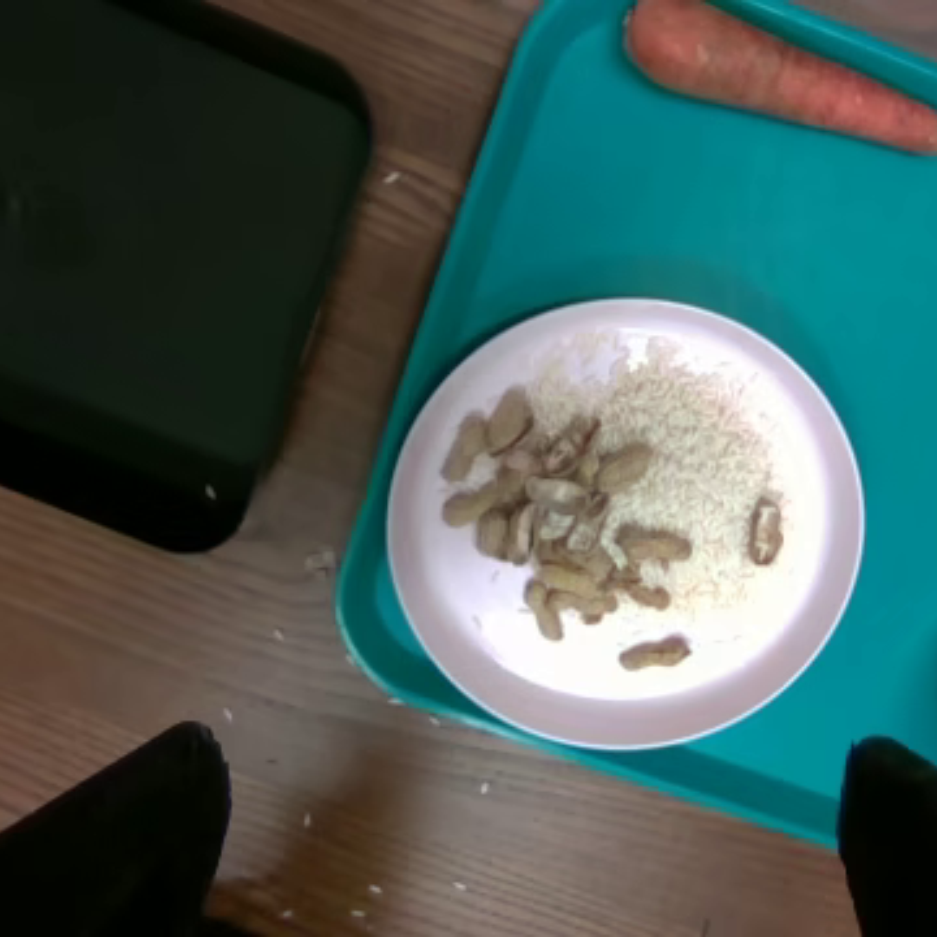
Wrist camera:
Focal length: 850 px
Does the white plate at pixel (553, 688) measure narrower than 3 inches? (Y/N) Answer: N
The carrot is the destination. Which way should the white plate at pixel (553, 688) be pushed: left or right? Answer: right
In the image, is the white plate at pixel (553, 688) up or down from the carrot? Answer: down
